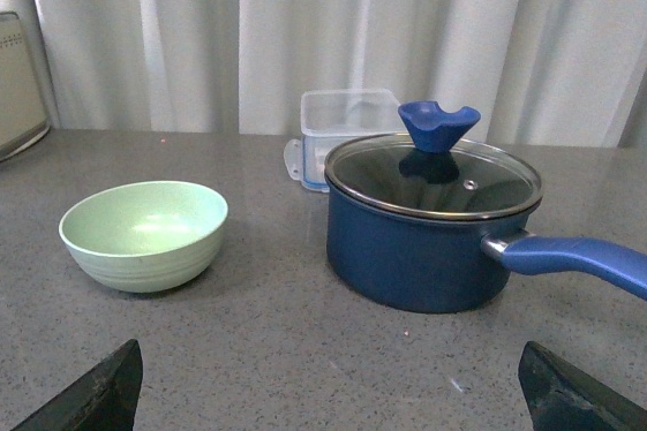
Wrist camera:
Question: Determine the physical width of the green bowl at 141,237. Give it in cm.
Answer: 12.2

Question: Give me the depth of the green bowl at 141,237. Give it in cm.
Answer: 42.9

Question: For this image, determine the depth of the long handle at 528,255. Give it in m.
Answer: 0.282

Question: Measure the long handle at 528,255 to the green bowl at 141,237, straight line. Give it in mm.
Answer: 321

